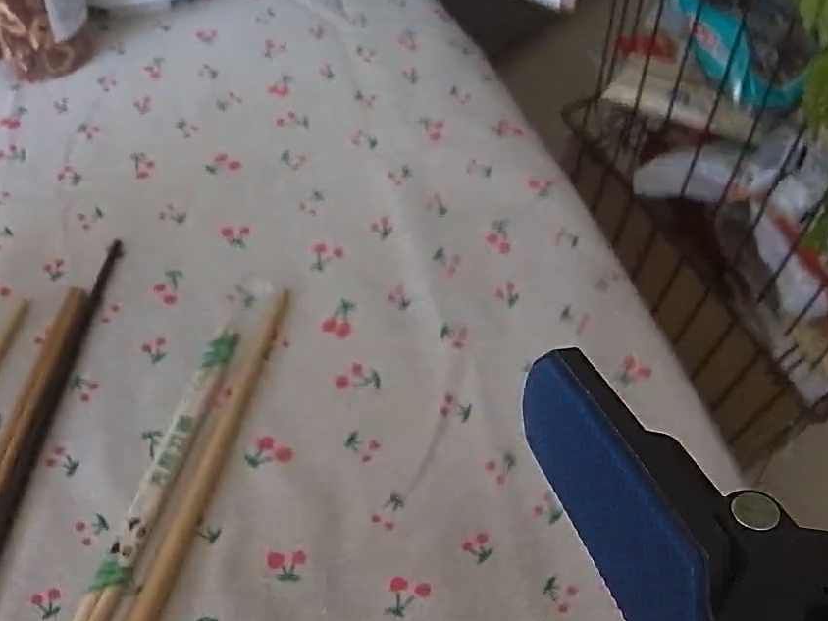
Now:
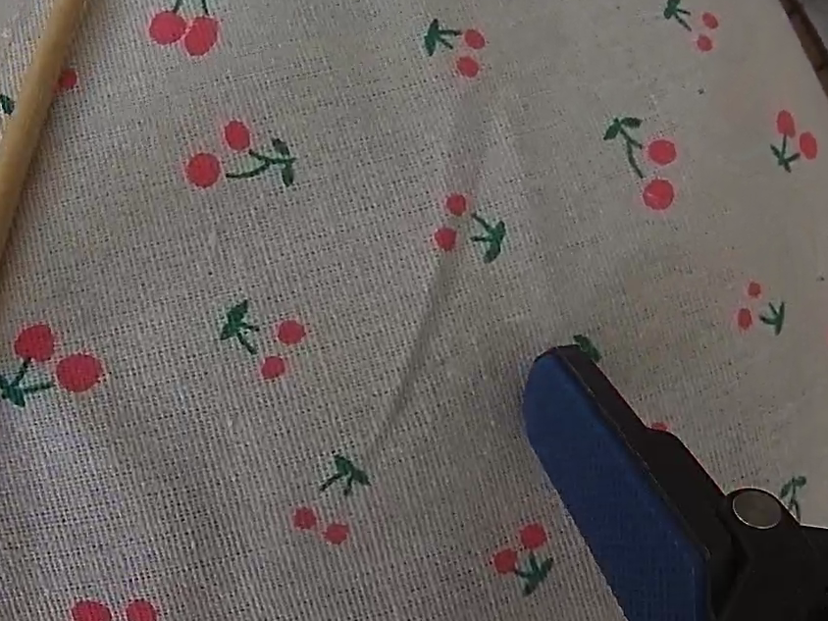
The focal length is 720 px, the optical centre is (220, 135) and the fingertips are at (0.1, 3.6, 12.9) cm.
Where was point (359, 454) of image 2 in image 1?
[401, 493]
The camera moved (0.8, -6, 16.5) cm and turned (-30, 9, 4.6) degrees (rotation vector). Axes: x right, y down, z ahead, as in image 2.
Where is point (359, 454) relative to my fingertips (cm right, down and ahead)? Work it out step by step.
Same point in image 1: (401, 493)
Lens distortion: too large to triangulate
Depth ≈ 10.3 cm
Right of the camera ≈ 2.2 cm
Down from the camera ≈ 5.0 cm
From the fingertips = (right, down, depth) − fingertips = (2.2, 5.0, 10.3) − (0.1, 3.6, 12.9) = (2.1, 1.4, -2.6) cm
Is that point where the fingertips would close? maybe
